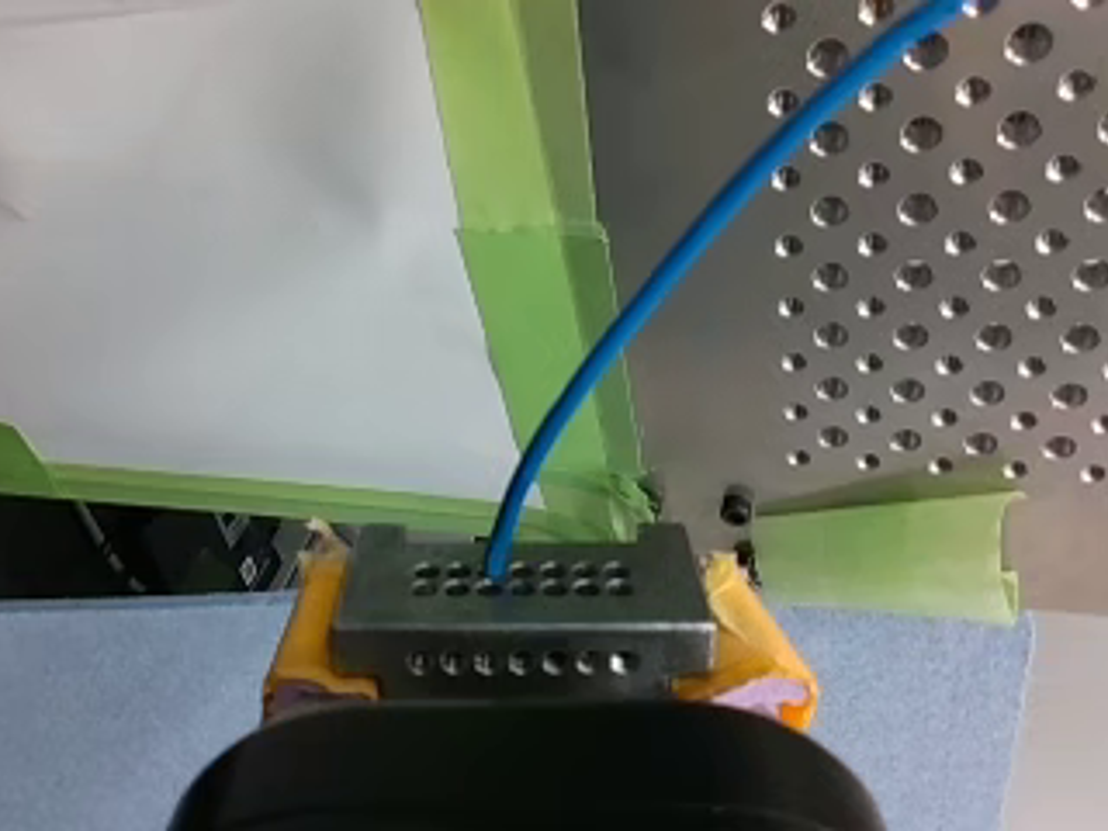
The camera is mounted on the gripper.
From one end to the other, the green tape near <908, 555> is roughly 2.9 inches.
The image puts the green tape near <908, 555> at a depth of 12.7 inches.
